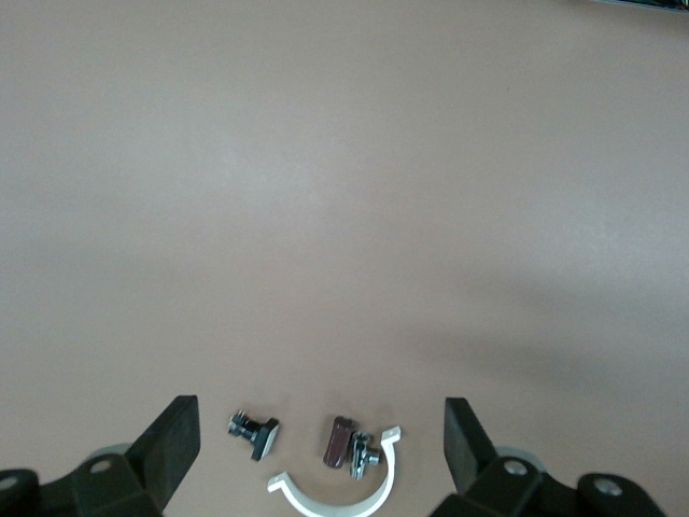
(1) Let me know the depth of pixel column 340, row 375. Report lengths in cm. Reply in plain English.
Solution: Along the camera's viewing axis, pixel column 340, row 375 is 56.6 cm out.
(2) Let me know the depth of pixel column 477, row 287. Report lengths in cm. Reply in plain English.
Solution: Along the camera's viewing axis, pixel column 477, row 287 is 53.8 cm out.
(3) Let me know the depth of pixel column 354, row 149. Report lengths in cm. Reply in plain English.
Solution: Along the camera's viewing axis, pixel column 354, row 149 is 53.5 cm out.
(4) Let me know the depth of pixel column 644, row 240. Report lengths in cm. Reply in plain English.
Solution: Along the camera's viewing axis, pixel column 644, row 240 is 51.4 cm out.
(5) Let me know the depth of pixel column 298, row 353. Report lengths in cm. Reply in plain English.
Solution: Along the camera's viewing axis, pixel column 298, row 353 is 56.9 cm out.
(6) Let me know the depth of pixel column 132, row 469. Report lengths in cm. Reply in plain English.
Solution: Along the camera's viewing axis, pixel column 132, row 469 is 10.6 cm out.
